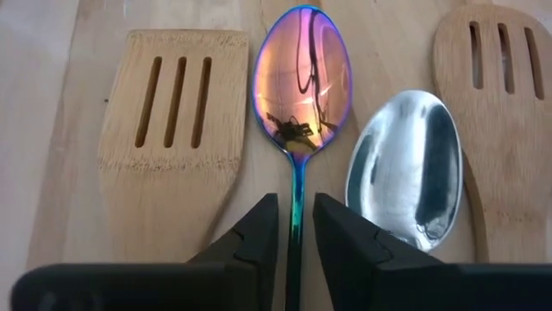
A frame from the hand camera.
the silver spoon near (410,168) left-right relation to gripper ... Right.
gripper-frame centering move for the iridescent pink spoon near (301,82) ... 1mm right, then 44mm up.
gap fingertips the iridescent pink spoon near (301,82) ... 51mm.
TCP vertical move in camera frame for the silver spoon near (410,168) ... Up.
